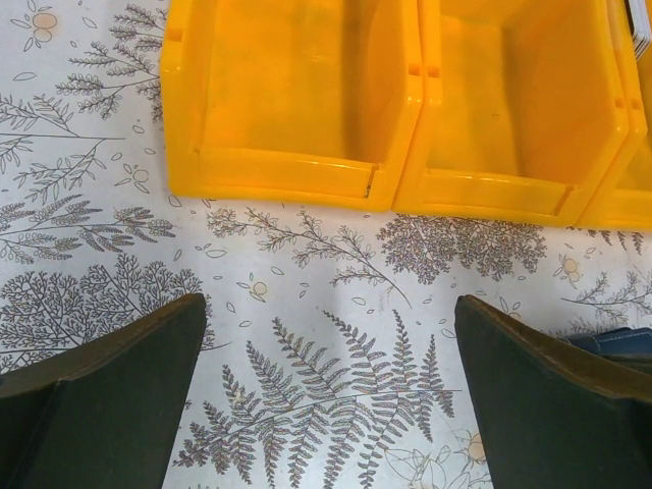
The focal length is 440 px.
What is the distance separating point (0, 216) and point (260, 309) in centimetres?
14.6

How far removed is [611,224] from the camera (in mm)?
273

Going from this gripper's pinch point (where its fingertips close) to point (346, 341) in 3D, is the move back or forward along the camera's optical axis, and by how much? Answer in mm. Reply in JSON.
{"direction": "forward", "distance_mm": 105}

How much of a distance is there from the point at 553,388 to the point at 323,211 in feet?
0.658

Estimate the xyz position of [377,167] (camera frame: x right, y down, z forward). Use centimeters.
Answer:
(2.7, -4.1, 23.2)

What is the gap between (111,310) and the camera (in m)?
0.235

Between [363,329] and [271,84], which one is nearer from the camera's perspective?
[363,329]

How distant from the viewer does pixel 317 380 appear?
0.807 feet

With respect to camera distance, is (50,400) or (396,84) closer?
(50,400)

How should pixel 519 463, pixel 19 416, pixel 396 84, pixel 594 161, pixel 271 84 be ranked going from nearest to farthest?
pixel 19 416 < pixel 519 463 < pixel 396 84 < pixel 594 161 < pixel 271 84

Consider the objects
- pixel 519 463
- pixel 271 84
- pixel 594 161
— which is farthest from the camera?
pixel 271 84

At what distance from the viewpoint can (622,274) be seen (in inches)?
11.97

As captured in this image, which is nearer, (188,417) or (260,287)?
(188,417)

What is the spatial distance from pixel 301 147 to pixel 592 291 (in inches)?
8.72

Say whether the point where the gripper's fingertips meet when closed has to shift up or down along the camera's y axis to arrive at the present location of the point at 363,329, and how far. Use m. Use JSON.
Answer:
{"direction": "down", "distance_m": 0.030}

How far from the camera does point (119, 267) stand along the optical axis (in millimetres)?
241

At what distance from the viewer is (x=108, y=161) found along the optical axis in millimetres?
253

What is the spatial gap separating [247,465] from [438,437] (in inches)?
4.30

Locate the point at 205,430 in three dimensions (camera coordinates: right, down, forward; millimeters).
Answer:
(-63, 97, 229)

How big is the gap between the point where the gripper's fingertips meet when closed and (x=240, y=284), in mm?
114

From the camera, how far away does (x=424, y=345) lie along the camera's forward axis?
0.263 meters

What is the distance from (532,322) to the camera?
11.06 inches

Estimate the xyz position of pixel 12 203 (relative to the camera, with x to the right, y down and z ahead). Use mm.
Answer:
(-169, -22, 238)

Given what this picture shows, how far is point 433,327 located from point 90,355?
0.211 m

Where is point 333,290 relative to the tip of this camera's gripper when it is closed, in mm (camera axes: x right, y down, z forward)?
(3, 7, 111)

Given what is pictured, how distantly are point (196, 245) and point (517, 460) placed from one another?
0.199 m

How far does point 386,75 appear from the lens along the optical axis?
23.9cm
